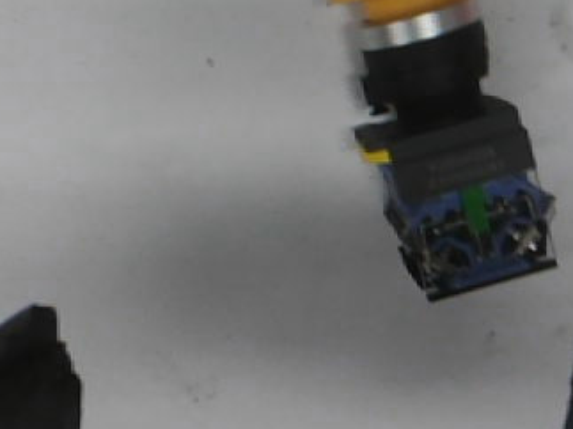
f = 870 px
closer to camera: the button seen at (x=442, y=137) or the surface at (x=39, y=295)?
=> I'd say the button seen at (x=442, y=137).
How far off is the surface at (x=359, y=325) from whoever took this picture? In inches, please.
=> Approximately 9 inches.
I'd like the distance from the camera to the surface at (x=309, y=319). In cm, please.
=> Maybe 23 centimetres.
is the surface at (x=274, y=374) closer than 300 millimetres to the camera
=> Yes
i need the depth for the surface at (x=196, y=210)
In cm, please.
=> Approximately 22 centimetres.
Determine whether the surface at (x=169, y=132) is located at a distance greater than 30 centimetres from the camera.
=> No
